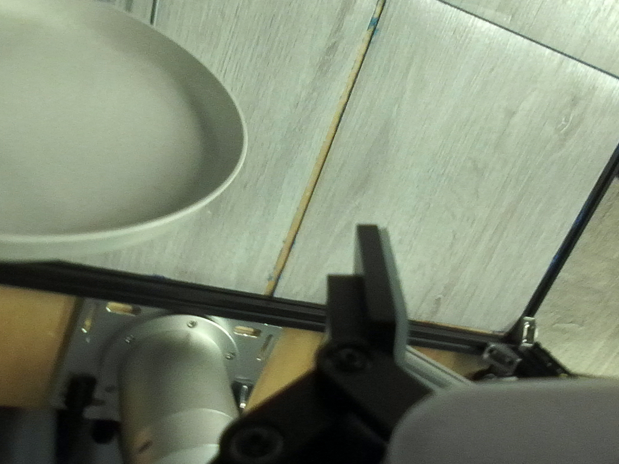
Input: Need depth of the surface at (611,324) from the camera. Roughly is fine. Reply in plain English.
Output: It's 1546 millimeters away.
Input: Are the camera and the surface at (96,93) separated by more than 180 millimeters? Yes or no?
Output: yes
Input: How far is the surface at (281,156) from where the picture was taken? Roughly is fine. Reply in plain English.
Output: I'd say 502 millimeters.
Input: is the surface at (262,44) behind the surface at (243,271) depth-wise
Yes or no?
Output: no
